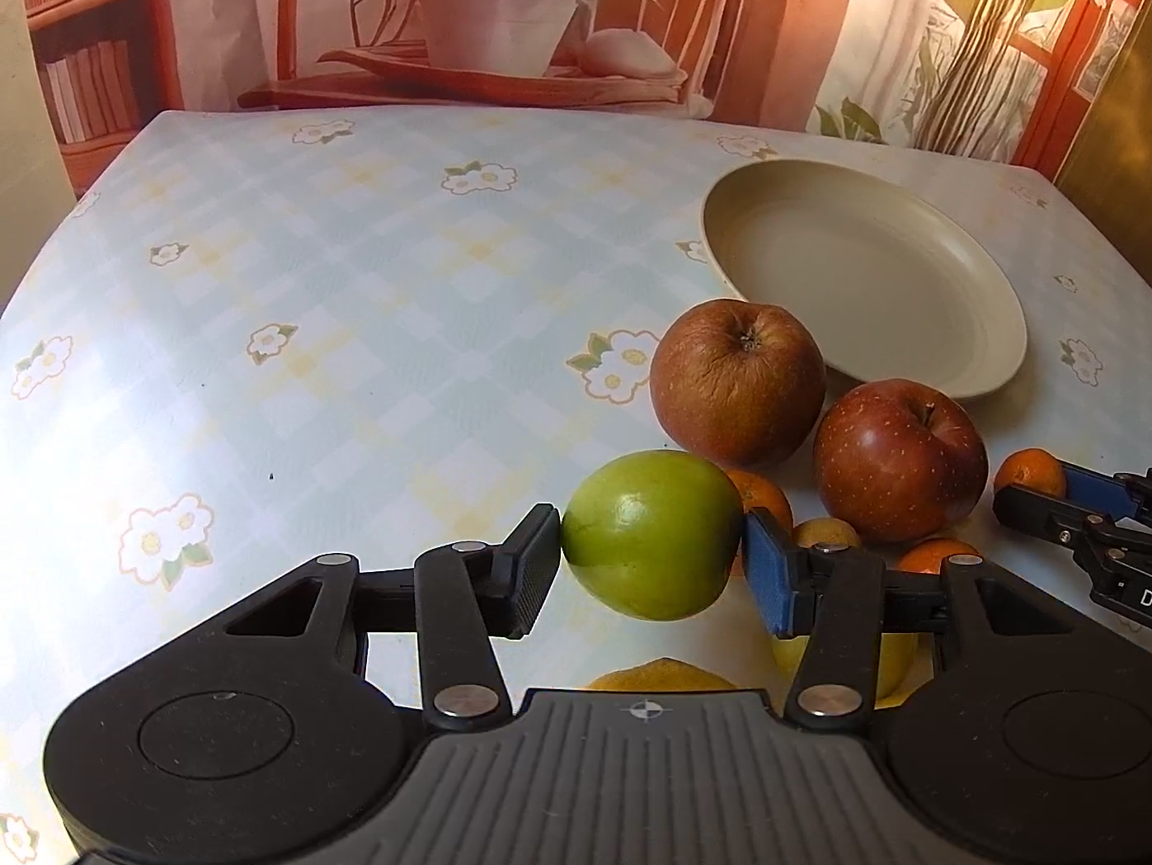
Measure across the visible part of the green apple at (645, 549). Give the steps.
True size ≈ 4.1 cm
Endpoints: (626, 615), (674, 450)
Size in pixels = √((674 − 626)² + (615 − 450)²) = 172 px
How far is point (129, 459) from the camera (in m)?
0.19
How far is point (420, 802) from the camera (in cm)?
4.3
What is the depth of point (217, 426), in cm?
20.9
